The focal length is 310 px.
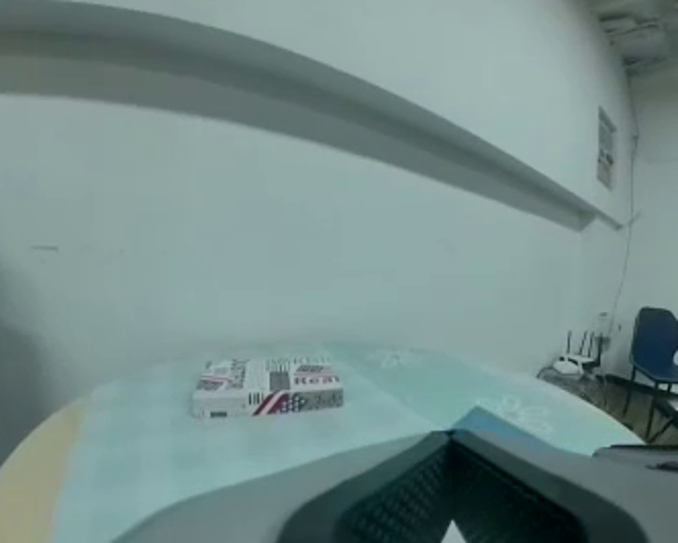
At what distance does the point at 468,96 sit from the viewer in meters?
0.94

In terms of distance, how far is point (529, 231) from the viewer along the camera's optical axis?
1.43 meters

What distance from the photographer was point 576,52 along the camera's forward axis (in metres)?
1.27

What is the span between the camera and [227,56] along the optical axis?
73.6cm

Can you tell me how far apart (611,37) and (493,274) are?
238.9 centimetres

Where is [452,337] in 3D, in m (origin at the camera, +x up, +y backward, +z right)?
(-0.287, -1.232, 0.474)

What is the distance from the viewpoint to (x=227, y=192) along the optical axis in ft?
2.71

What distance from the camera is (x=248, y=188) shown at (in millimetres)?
848

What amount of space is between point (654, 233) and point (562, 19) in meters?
1.86

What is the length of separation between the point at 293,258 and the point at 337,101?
50.3 cm

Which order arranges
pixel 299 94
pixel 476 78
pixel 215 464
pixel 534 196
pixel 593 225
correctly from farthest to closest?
pixel 593 225
pixel 534 196
pixel 476 78
pixel 299 94
pixel 215 464

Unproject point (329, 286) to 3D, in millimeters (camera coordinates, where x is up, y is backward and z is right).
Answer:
(-47, -973, -29)

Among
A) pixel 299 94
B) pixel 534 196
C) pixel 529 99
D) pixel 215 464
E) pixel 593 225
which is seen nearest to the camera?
pixel 215 464

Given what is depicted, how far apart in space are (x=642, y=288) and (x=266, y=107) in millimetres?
2882

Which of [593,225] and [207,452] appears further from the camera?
[593,225]

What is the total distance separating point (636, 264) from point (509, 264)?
5.435ft

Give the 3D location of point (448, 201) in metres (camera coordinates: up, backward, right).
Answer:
(0.288, -1.156, 0.422)

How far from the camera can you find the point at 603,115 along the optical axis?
152.5 centimetres

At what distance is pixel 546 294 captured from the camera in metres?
1.57

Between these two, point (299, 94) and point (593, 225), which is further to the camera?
point (593, 225)

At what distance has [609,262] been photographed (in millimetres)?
1845

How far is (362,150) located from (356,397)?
2.467 feet

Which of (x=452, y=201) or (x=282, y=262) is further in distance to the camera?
(x=452, y=201)
